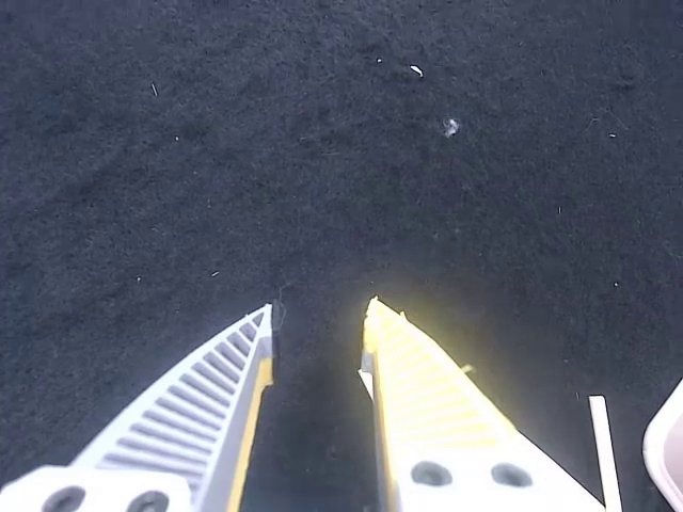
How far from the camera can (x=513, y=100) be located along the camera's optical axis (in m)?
0.251

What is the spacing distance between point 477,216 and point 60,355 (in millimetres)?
179

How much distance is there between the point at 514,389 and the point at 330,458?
0.279 feet

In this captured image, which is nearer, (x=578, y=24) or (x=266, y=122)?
(x=266, y=122)

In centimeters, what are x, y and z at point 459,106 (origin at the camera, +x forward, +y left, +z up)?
(24.0, -6.4, 7.1)

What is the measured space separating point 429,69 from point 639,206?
0.131 meters

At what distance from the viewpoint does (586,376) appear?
21.9cm

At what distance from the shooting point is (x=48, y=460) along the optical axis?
155 millimetres

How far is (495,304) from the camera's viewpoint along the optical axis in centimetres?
21.6

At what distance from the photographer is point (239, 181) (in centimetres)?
19.9

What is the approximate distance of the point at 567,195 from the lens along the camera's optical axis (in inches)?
9.58

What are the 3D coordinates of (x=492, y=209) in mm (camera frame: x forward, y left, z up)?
(229, -77, 19)

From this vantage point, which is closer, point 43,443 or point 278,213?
point 43,443

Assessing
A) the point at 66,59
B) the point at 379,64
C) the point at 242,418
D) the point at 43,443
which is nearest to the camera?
the point at 242,418

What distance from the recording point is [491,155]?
23.8cm

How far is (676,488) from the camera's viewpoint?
0.209 m

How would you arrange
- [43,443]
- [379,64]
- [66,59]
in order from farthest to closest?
[379,64] → [66,59] → [43,443]

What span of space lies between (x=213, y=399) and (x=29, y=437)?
0.315 ft

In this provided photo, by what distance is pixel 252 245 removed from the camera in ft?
0.632

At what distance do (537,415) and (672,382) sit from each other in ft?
0.260

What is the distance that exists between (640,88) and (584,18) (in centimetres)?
5.2

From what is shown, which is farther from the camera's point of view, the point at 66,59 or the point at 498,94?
the point at 498,94

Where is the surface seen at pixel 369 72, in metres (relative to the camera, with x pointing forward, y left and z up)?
(0.231, -0.019, 0.084)
